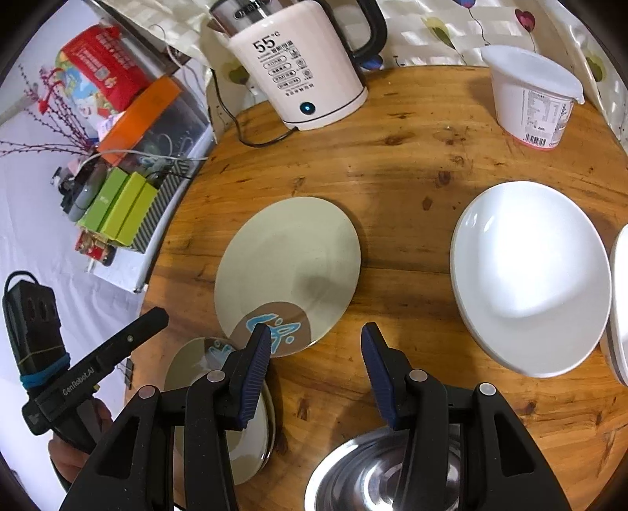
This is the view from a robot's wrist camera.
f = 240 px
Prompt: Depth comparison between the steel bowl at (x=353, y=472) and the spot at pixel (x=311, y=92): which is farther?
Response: The spot at pixel (x=311, y=92)

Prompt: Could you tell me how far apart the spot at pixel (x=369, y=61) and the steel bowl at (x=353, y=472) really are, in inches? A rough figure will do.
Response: 21in

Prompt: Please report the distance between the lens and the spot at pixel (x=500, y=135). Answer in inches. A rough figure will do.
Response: 7in

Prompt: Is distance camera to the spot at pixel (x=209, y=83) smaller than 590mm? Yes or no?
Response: Yes

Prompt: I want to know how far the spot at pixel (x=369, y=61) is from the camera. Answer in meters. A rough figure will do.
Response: 0.30m

